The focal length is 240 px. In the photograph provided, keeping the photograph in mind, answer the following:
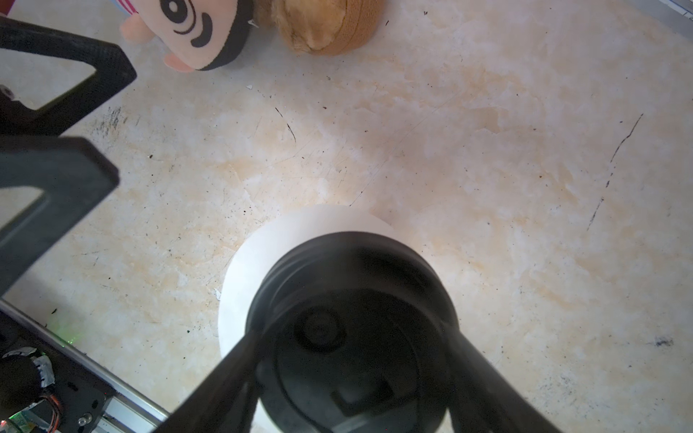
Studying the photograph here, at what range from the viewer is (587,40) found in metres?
0.296

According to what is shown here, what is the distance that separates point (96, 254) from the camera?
315 mm

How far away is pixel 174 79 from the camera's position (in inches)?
12.30

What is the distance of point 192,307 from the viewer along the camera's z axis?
311 mm

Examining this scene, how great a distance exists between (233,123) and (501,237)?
0.362 m

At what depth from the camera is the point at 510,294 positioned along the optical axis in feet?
0.979

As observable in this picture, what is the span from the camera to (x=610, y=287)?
11.58 inches

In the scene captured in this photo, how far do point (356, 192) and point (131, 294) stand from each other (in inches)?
12.42

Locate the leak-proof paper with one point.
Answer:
(247,270)

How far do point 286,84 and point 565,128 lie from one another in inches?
13.71

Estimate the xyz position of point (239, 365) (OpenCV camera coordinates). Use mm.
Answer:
(-35, 45, 76)

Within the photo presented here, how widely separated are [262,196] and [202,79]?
160mm

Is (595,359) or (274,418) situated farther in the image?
(595,359)

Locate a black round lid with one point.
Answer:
(353, 262)

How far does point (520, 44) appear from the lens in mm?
298

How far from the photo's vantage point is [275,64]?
0.307 metres

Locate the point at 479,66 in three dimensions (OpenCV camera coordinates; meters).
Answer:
(0.161, -0.169, 0.300)

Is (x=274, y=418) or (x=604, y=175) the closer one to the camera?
(x=274, y=418)
